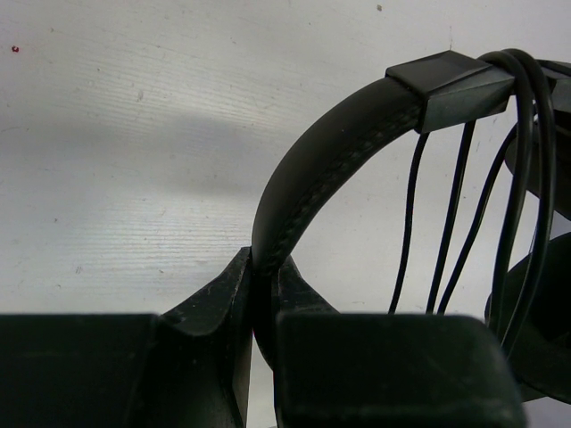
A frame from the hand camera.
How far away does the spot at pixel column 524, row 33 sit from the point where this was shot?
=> The z-distance from the camera to the spot at pixel column 524, row 33 is 17.9 inches.
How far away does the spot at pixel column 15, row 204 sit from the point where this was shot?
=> The z-distance from the camera to the spot at pixel column 15, row 204 is 10.2 inches.
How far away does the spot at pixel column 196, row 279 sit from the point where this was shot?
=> The z-distance from the camera to the spot at pixel column 196, row 279 is 13.2 inches.
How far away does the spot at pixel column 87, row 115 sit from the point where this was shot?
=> The z-distance from the camera to the spot at pixel column 87, row 115 is 10.5 inches.
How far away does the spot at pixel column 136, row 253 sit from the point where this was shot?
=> The z-distance from the camera to the spot at pixel column 136, row 253 is 12.0 inches.
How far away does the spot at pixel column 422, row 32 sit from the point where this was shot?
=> The z-distance from the camera to the spot at pixel column 422, row 32 is 15.1 inches.
